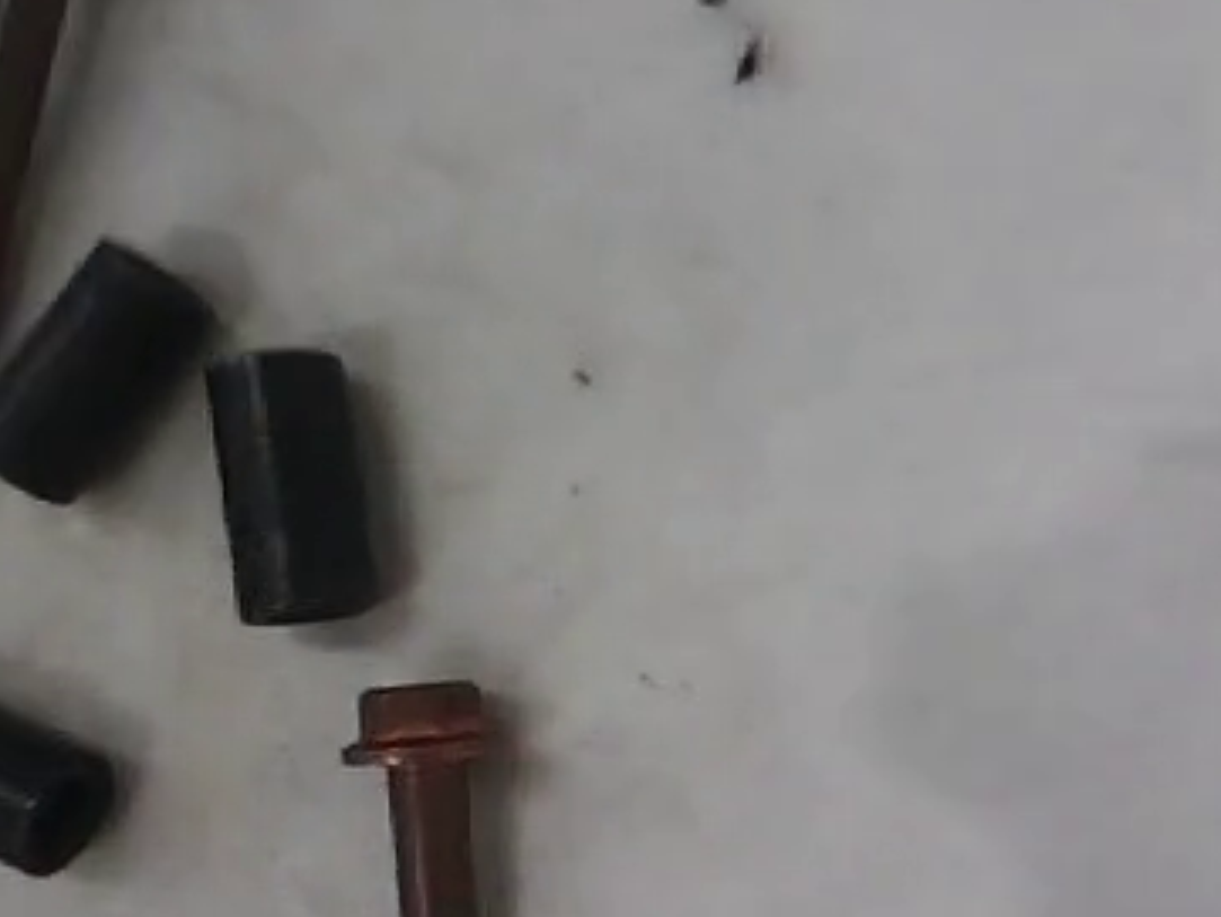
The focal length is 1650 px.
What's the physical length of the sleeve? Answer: approx. 1.4 inches
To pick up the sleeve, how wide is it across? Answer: approx. 0.8 inches
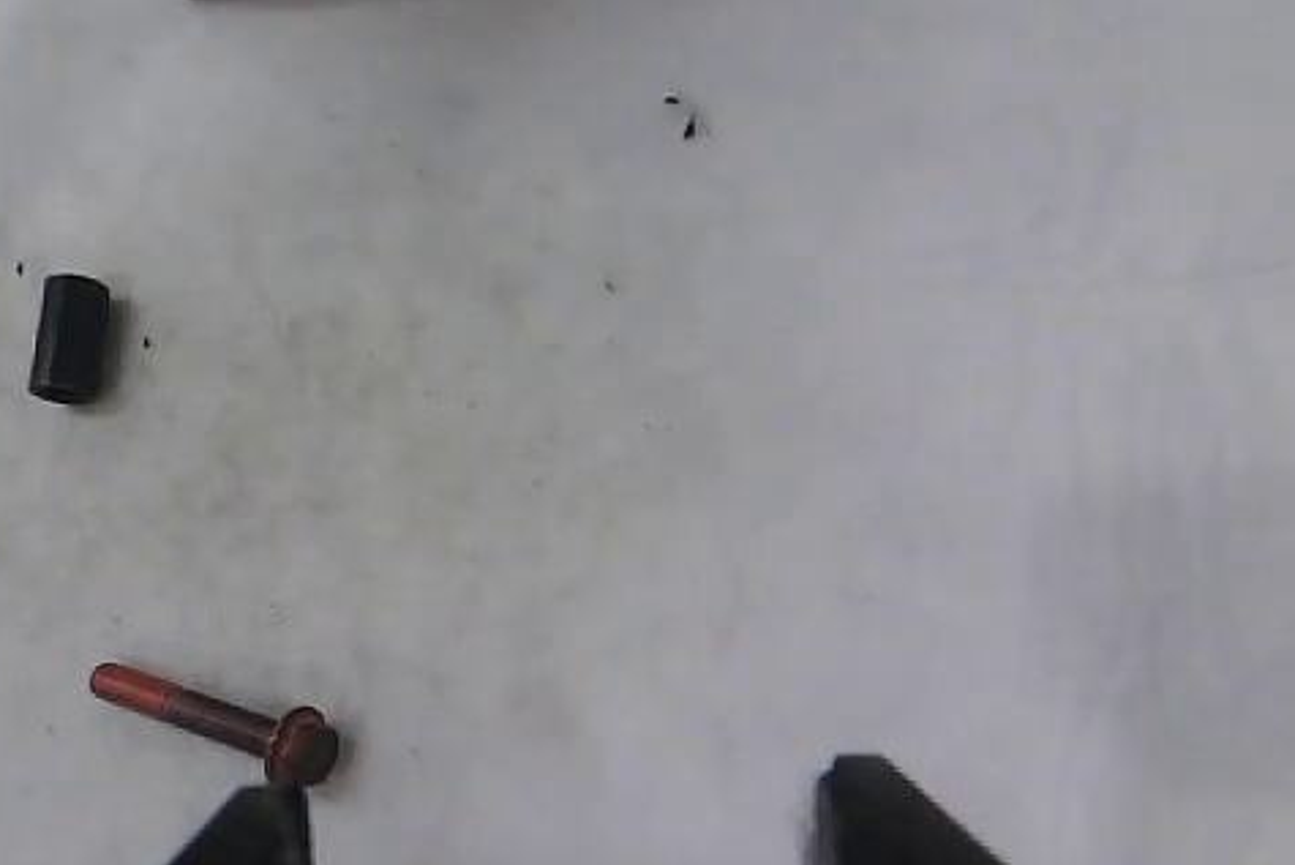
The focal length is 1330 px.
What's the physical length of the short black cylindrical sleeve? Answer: approx. 1.4 inches
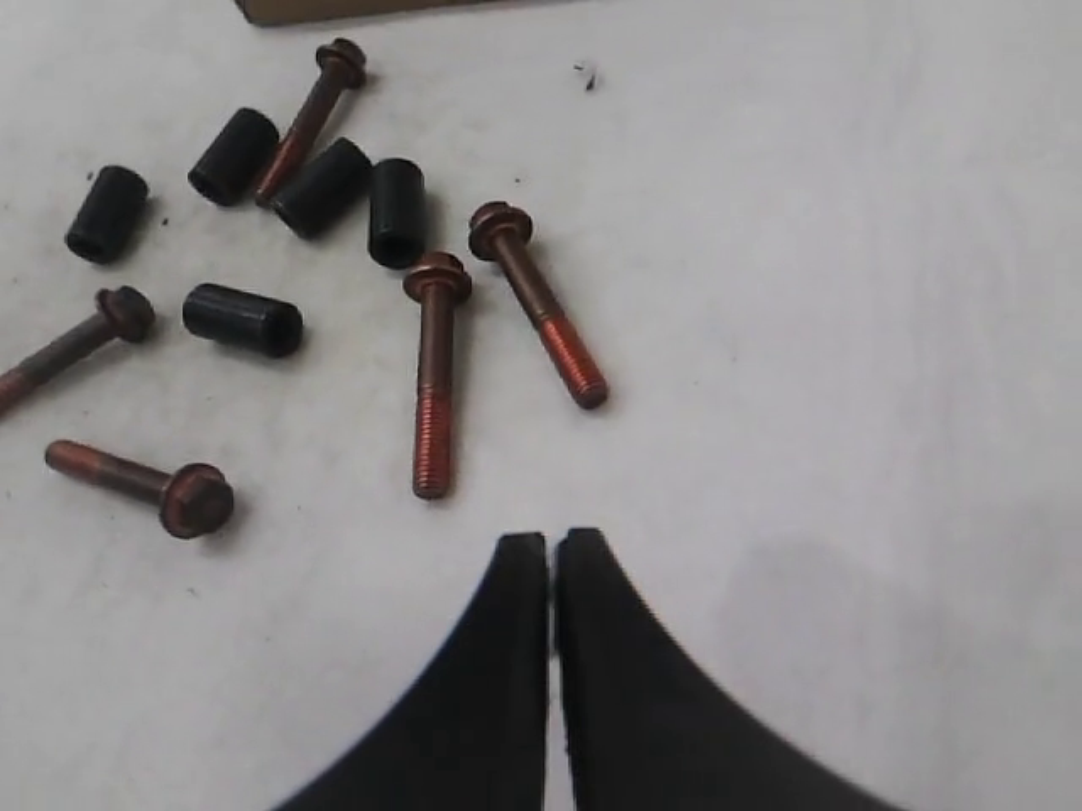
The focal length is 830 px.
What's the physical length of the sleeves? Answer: approx. 1.5 inches
